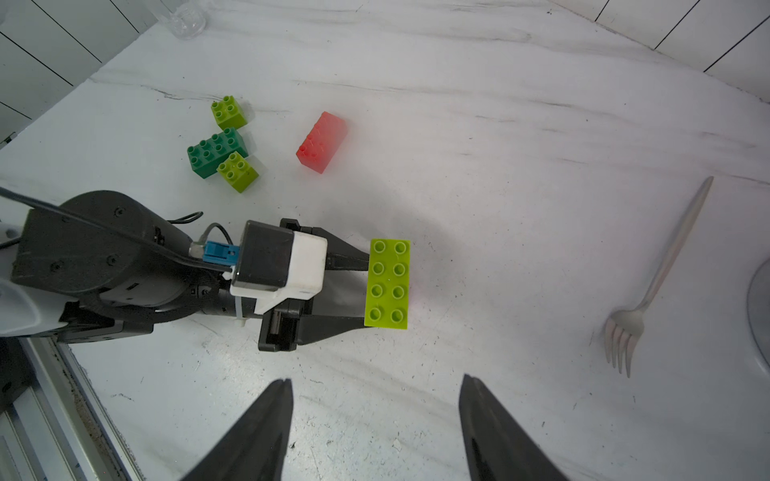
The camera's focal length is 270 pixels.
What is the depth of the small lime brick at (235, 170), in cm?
31.1
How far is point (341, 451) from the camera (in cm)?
24.6
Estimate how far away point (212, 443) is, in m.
0.26
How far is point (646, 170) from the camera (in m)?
0.29
